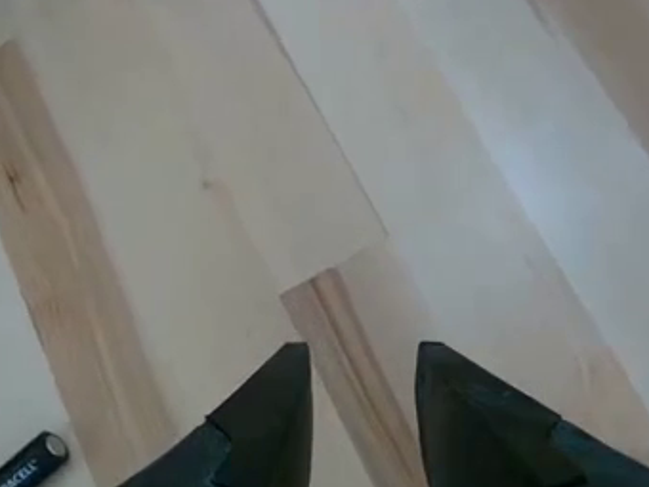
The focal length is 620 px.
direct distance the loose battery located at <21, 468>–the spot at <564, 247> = 0.20m
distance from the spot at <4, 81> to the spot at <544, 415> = 0.26m
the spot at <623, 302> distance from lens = 0.20m
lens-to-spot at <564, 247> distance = 0.21m
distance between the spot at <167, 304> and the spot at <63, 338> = 0.04m
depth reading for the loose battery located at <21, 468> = 0.21m
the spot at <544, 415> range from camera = 0.08m
